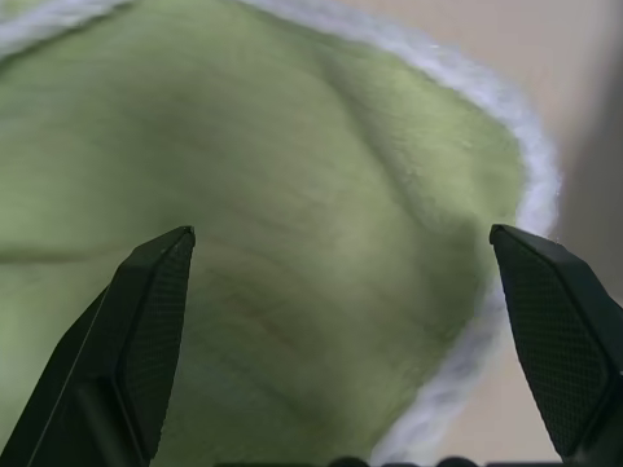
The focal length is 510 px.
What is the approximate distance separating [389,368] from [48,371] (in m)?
0.095

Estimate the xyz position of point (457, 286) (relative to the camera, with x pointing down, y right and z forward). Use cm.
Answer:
(1.5, 4.2, 14.9)

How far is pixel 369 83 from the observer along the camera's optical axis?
0.156 meters

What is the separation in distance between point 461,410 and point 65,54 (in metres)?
0.182

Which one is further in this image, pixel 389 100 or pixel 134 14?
pixel 134 14

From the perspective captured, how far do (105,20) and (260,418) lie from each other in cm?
15.2

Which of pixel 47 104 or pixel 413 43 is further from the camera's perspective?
pixel 47 104

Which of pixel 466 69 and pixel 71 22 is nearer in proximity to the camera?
pixel 466 69

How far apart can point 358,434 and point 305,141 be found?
9.1 centimetres

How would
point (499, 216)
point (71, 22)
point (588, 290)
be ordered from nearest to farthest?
point (588, 290) → point (499, 216) → point (71, 22)

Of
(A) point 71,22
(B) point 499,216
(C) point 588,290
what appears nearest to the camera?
(C) point 588,290

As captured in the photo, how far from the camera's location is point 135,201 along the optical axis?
0.171m

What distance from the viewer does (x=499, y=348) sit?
0.507 ft

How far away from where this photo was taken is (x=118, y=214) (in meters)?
0.171

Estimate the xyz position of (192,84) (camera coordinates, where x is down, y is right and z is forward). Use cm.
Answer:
(-5.3, -4.2, 17.9)

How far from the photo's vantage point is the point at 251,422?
0.496 ft

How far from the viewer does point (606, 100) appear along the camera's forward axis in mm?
168

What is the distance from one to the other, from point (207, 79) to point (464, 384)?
129 mm

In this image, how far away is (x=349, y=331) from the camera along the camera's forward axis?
0.153 meters

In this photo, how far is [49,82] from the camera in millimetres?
184

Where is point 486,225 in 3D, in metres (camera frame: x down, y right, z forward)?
(-0.002, 0.050, 0.147)

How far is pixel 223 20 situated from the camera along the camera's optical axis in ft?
0.602

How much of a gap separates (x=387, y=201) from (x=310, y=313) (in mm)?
42
